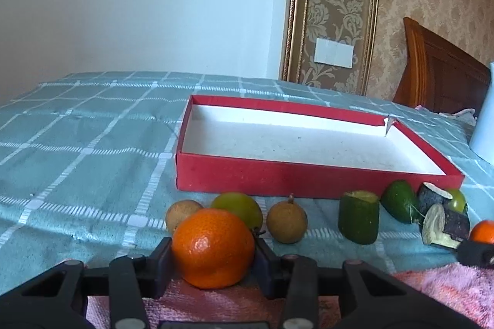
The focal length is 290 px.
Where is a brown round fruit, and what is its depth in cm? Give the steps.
Location: (178, 209)
Edges: (166, 224), (194, 200)
Apparent span = √((194 - 166)² + (224 - 200)²) = 37 px
Real span ≈ 2.3 cm
Distance = focal length × real span / apparent span = 290 × 2.3 / 37 = 18.0 cm
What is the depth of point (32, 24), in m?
0.717
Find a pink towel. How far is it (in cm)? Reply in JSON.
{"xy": [184, 301], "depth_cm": 12.6}
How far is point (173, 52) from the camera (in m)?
0.887
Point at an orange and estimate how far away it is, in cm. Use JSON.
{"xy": [212, 247], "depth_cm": 12.9}
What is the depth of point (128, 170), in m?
0.260
